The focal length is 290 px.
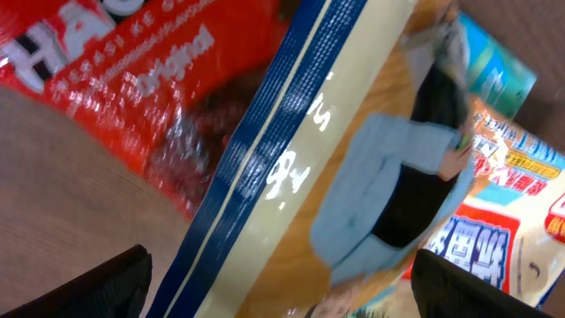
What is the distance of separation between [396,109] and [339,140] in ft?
0.050

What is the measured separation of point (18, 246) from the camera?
0.129 m

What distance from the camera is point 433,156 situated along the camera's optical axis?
0.238 feet

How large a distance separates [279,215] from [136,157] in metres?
0.067

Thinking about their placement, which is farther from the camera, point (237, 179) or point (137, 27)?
point (137, 27)

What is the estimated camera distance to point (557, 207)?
0.445ft

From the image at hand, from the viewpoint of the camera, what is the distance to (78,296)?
6.3 cm

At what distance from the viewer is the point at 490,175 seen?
0.122 metres

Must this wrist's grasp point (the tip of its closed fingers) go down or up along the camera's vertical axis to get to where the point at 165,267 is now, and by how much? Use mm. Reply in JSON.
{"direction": "down", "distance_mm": 22}

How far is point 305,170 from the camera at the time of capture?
63mm

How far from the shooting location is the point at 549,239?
0.140 metres

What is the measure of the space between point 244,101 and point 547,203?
5.84 inches

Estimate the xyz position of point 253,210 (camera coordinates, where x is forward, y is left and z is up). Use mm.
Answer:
(65, 6, -12)

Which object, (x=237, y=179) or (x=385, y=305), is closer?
(x=237, y=179)

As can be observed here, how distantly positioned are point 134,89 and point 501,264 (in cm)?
17.7

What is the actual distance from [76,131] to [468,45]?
0.592ft

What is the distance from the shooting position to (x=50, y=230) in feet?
0.430

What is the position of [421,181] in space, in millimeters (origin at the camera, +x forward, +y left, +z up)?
(74, -37, -6)

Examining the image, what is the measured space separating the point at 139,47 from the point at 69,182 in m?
0.076

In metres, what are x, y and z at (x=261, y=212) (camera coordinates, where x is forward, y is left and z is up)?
(0.065, 0.004, -0.012)

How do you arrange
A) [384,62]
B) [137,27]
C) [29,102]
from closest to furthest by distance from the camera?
[384,62]
[137,27]
[29,102]

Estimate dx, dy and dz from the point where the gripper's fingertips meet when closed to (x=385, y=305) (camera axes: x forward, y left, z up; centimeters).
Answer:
(2.6, -4.5, -2.8)

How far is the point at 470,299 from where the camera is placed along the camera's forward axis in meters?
0.067

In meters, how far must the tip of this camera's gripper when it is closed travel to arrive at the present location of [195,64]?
0.073

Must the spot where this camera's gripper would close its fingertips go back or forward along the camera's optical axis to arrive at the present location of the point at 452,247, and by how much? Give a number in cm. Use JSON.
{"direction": "forward", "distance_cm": 3.9}

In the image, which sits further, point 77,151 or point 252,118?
point 77,151

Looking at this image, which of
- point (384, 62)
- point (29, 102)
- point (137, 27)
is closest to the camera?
point (384, 62)
